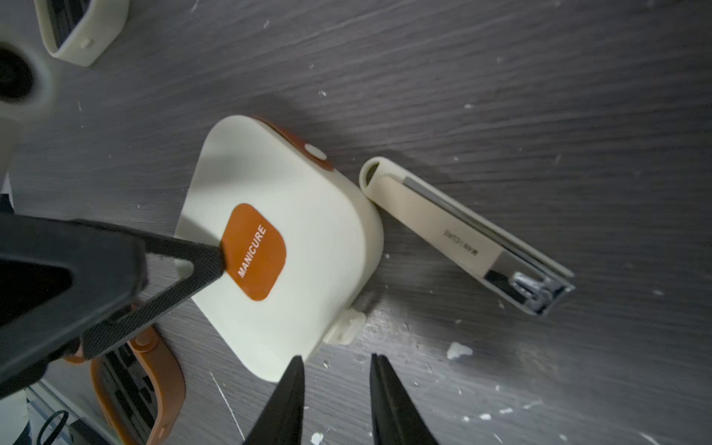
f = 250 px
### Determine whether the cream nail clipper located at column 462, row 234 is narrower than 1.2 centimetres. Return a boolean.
false

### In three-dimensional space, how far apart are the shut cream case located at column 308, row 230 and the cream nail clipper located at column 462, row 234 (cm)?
Just about 6.2 centimetres.

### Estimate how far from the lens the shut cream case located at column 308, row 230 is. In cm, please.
10.8 centimetres.

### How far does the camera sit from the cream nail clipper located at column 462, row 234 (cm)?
Roughly 9.6 centimetres.

